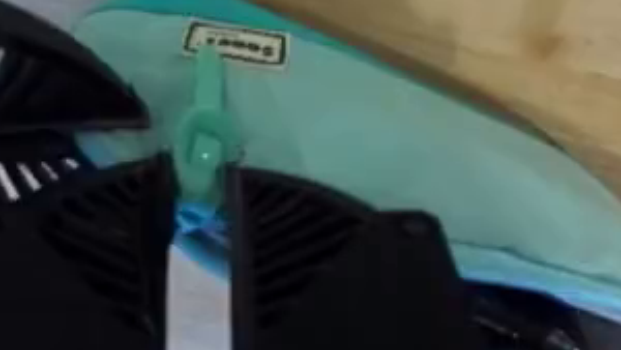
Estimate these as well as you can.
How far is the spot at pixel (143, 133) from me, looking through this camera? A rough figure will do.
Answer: 209 millimetres.
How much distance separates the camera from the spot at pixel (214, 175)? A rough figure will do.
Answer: 194 millimetres.
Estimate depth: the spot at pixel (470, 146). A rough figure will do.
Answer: 232 millimetres.
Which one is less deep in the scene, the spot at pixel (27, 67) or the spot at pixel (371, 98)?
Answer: The spot at pixel (27, 67).
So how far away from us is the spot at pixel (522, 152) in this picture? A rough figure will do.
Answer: 241 millimetres.
